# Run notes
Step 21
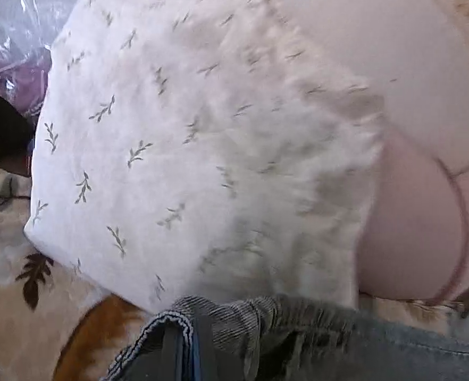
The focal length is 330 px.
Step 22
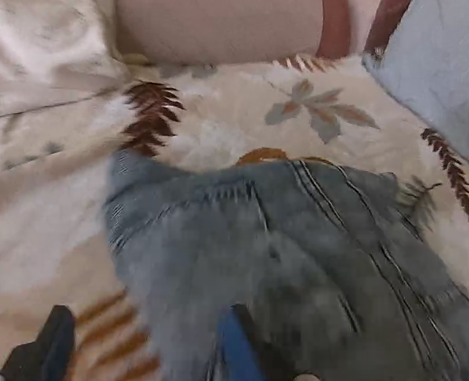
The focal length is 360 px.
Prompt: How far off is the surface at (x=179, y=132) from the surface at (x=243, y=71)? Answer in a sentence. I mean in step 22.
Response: The actual distance between the surface at (x=243, y=71) and the surface at (x=179, y=132) is close to 7.5 in.

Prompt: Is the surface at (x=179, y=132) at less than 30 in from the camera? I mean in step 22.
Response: yes

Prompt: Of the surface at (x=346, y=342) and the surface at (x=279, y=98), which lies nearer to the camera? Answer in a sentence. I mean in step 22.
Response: Looking at the surface at (x=346, y=342) and the surface at (x=279, y=98), the camera sits closer to the surface at (x=346, y=342).

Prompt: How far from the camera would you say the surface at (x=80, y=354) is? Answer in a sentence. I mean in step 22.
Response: The distance between the lens and the surface at (x=80, y=354) is 6.7 in.

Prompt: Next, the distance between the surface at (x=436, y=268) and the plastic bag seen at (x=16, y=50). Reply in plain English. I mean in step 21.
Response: Straight-line distance, the surface at (x=436, y=268) to the plastic bag seen at (x=16, y=50): 32.0 in.

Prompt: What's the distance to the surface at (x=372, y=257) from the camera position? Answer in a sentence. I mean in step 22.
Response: The picture puts the surface at (x=372, y=257) at a depth of 7.6 in.

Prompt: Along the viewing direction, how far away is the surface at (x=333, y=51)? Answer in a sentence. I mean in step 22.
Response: The camera sees the surface at (x=333, y=51) at a depth of 22.9 in.

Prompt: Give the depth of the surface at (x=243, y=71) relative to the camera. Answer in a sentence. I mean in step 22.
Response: The distance from the camera to the surface at (x=243, y=71) is 18.5 in.

